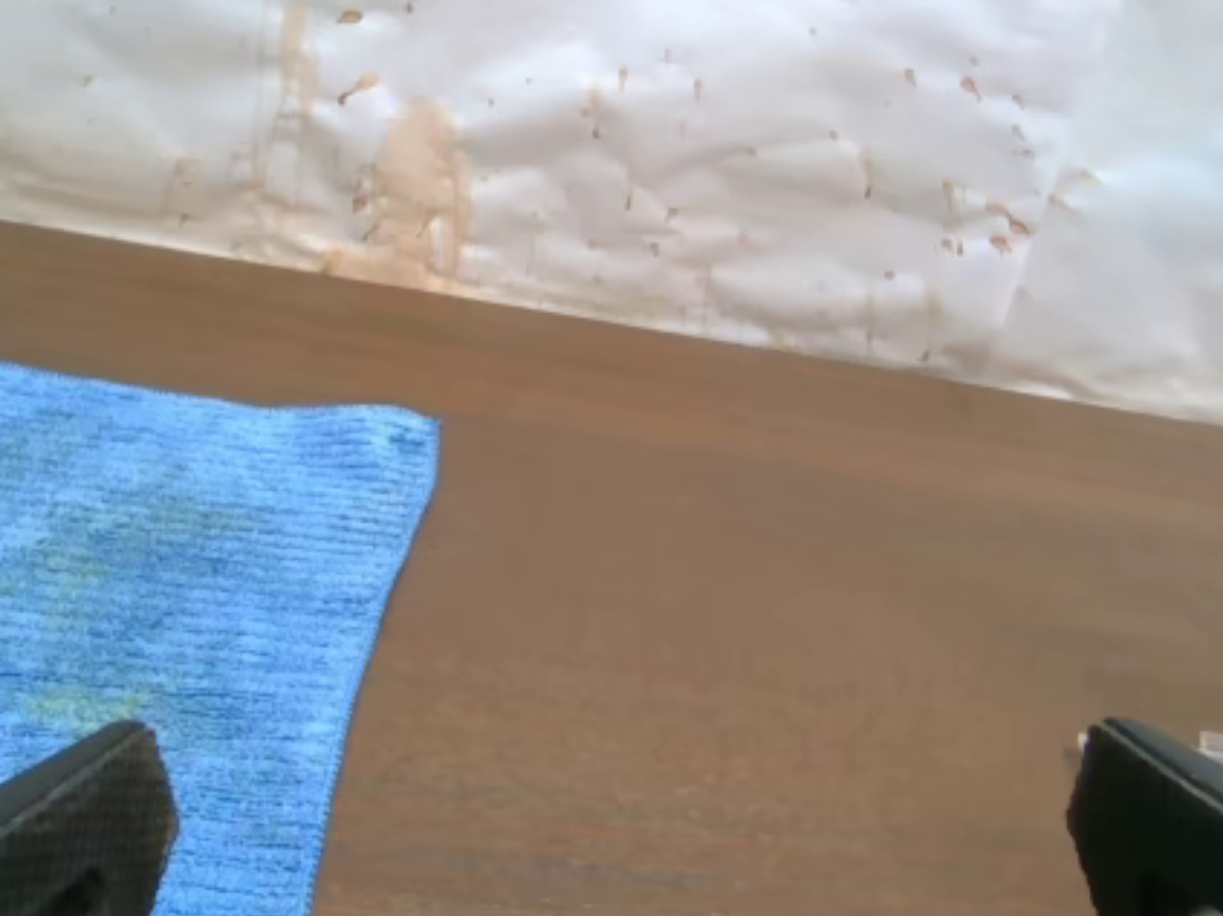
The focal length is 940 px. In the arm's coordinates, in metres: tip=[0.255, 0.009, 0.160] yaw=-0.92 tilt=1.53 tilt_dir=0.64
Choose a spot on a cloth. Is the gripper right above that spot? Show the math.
Cloth: at (24, 556)
Spot straight below the gripper: below the image
Offset right in the image ≈ -0.195 m
Offset up in the image ≈ 0.193 m
Image right, in the arm's axes = (cos(yaw), sin(yaw)) = (cos(-0.92), sin(-0.92)) = (0.606, -0.796)
Image up, in the arm's axes = (-sin(yaw), cos(yaw)) = (0.796, 0.606)
Move = offset right * image right + offset up * image up = -0.195 * (0.606, -0.796) + 0.193 * (0.796, 0.606) = (0.035, 0.272) m
Goal = tip + move = (0.255, 0.009) + (0.035, 0.272) = (0.290, 0.281) m
Distance to move = sqrt(0.035^2 + 0.272^2) = 0.274 m
Lined up (within 0.02 m)? 0.274 >= 0.02, so no
